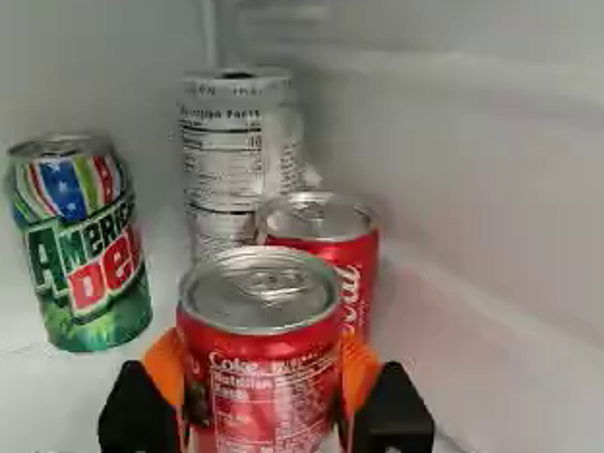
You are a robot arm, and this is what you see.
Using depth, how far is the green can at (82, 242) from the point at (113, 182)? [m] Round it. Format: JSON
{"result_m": 0.04}

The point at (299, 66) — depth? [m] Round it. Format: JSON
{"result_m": 0.25}

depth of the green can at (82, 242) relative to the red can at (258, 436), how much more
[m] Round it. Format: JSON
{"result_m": 0.11}

